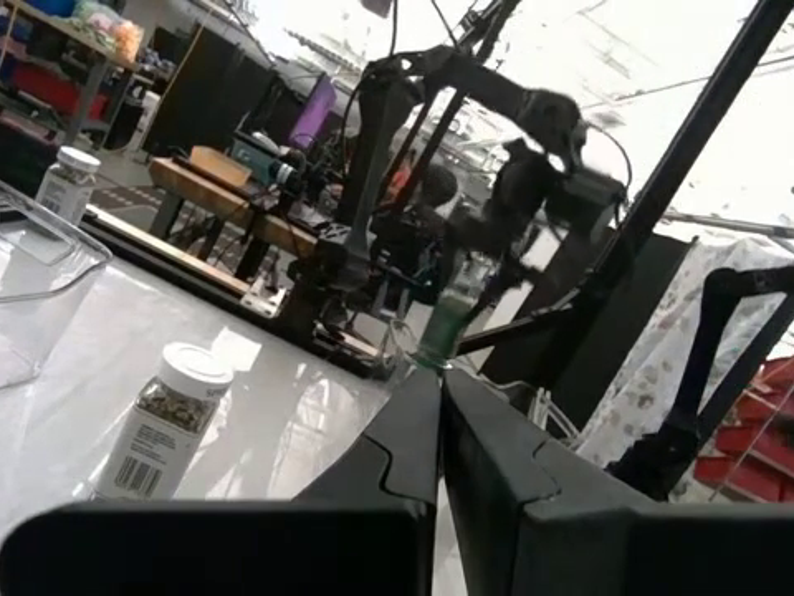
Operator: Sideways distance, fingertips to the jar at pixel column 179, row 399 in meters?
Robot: left: 0.136m
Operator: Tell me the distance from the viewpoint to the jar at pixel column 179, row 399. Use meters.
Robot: 0.312m
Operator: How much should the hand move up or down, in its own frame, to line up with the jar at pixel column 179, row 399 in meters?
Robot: down: 0.104m
